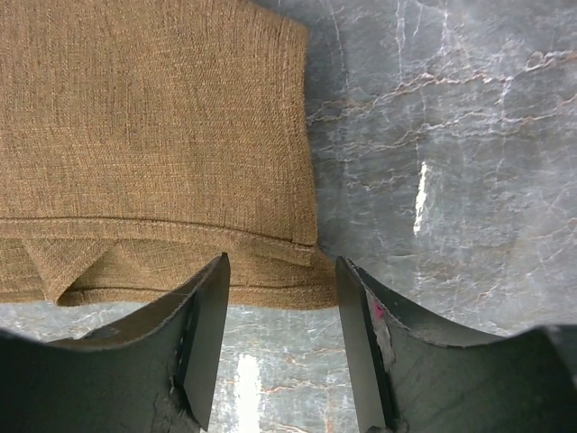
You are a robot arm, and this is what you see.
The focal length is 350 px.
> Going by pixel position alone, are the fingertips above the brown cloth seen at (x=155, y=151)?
No.
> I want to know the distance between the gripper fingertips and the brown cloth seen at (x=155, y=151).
Around 7.5 cm to the brown cloth seen at (x=155, y=151).
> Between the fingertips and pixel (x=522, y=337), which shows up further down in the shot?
In the shot, pixel (x=522, y=337) appears further down.
